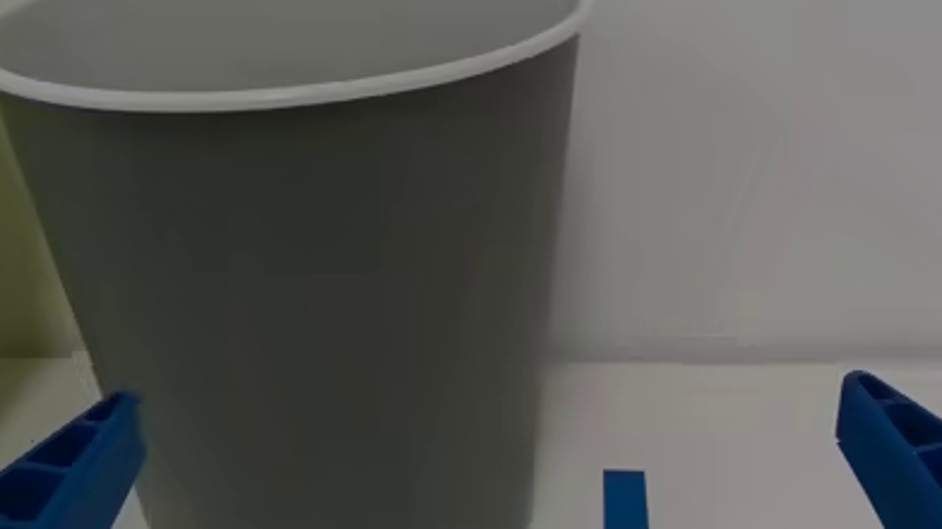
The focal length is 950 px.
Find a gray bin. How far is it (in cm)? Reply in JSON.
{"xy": [325, 248], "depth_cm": 26.1}
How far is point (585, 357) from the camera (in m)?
0.517
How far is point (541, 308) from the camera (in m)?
0.339
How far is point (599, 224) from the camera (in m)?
0.484
